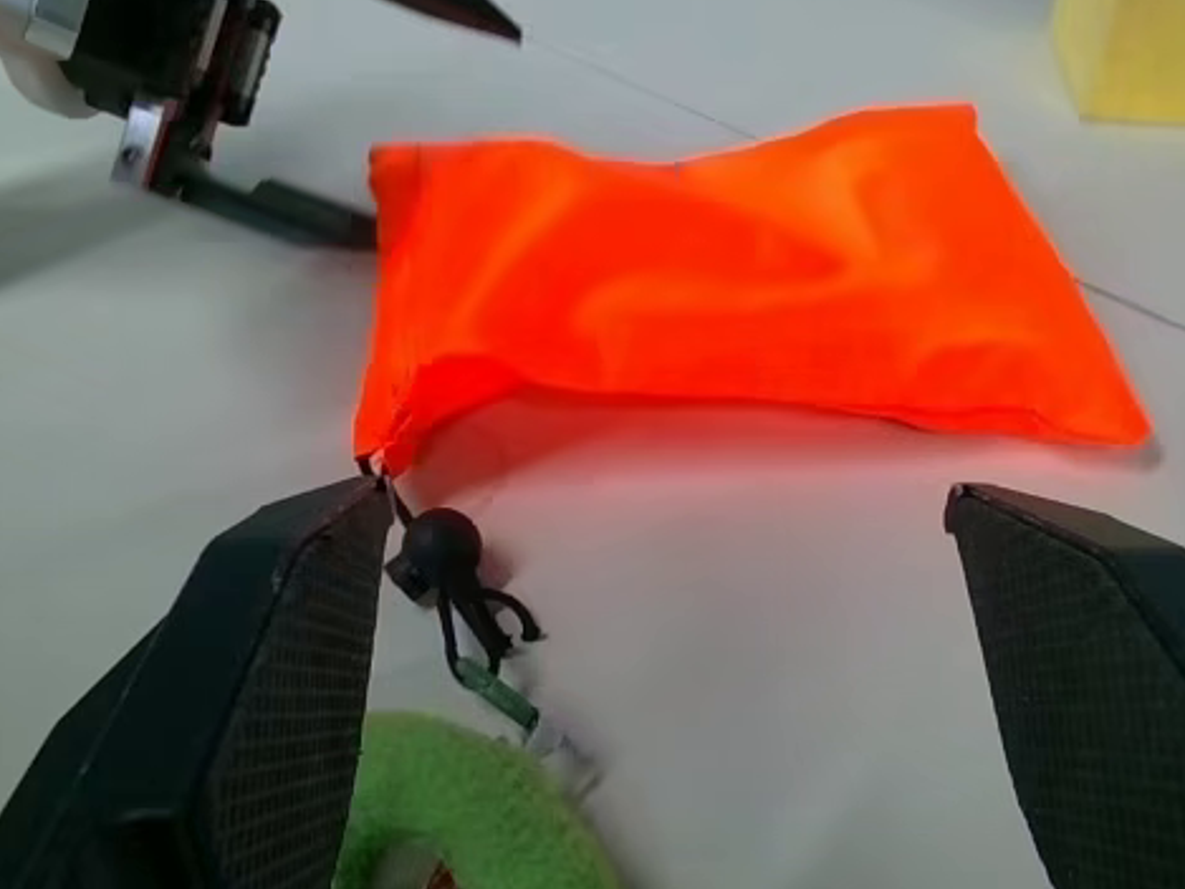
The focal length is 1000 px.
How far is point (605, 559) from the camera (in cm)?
21.8
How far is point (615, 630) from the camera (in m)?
0.203
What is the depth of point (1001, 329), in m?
0.229
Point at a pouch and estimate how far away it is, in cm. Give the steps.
Pixel: (769, 271)
Edge pixels: (374, 302), (1074, 275)
Apparent size = sqrt((1074 - 374)**2 + (302 - 275)**2) = 701 px
Real size ~ 17.6 cm
Depth = focal length * real size / apparent size = 1000 * 17.6 / 701 = 25.1 cm
